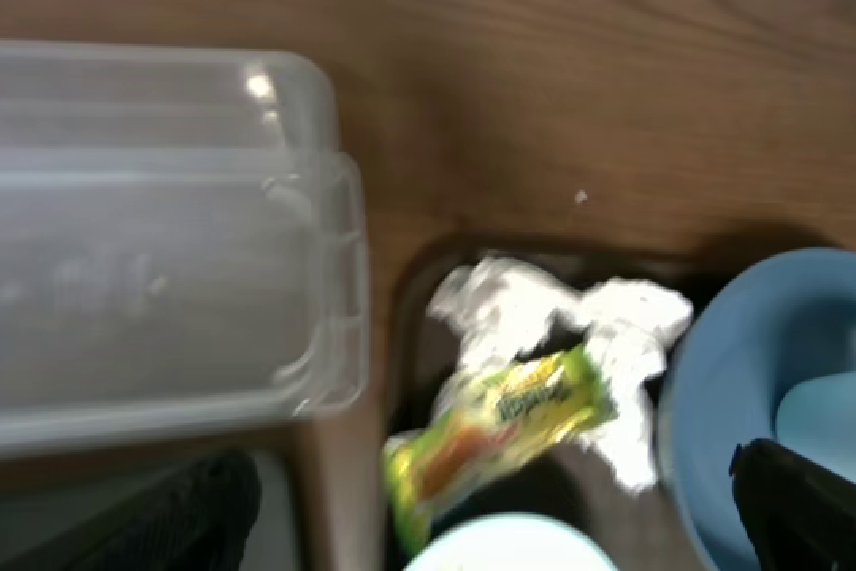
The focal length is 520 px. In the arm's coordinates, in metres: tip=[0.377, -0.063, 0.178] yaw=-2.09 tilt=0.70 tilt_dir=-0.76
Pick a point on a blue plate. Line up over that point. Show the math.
Blue plate: pixel (821, 314)
Where the gripper would land: (423, 425)
Error right in the picture: about 0.244 m
Error up in the picture: about 0.066 m
Picture right, in the arm's axes = (cos(yaw), sin(yaw)) = (cos(-2.09), sin(-2.09)) = (-0.496, -0.868)
Picture up, in the arm's axes = (-sin(yaw), cos(yaw)) = (0.868, -0.496)
Move = error right * picture right + error up * picture up = 0.244 * (-0.496, -0.868) + 0.066 * (0.868, -0.496) = (-0.064, -0.245) m
New position = tip + move = (0.377, -0.063) + (-0.064, -0.245) = (0.313, -0.308) m
Length of the move = sqrt((-0.064)^2 + (-0.245)^2) = 0.253 m
Lined up to begin with (within 0.02 m)? 0.253 >= 0.02, so no
